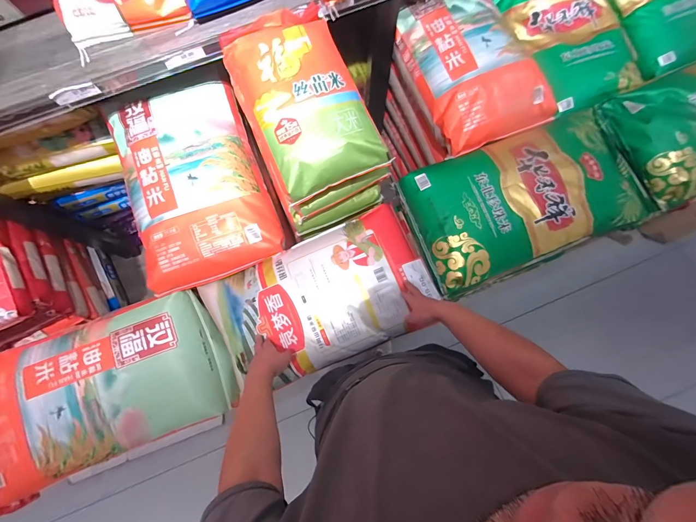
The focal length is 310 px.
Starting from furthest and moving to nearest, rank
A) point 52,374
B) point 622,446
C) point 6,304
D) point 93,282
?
point 93,282
point 6,304
point 52,374
point 622,446

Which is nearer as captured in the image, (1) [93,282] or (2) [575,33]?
(2) [575,33]

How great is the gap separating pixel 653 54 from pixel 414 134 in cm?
82.1

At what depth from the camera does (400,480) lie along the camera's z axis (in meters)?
0.269

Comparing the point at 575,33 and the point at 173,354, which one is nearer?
the point at 173,354

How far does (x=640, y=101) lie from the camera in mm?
926

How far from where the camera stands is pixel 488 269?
33.31 inches

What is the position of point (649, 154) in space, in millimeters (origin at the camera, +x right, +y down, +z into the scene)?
(846, -300, 874)

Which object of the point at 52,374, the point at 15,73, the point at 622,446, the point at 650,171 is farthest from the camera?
the point at 650,171

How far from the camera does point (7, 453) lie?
75.9 centimetres

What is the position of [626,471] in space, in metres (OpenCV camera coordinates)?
(0.190, 0.143, 0.212)

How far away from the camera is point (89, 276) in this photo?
134.4 cm

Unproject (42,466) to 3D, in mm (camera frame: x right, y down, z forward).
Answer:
(-741, 498, 756)

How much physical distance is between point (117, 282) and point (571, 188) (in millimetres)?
1837

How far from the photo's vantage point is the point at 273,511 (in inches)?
13.03

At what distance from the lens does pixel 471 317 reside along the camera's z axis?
23.33 inches

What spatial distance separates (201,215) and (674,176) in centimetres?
128.1

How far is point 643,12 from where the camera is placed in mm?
1012

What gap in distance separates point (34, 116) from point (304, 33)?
0.690 m

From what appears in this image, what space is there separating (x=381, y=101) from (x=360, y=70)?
0.499 ft

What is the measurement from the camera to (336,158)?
751 millimetres

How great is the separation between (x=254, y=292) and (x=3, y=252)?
871 mm

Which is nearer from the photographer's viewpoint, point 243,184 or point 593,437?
point 593,437
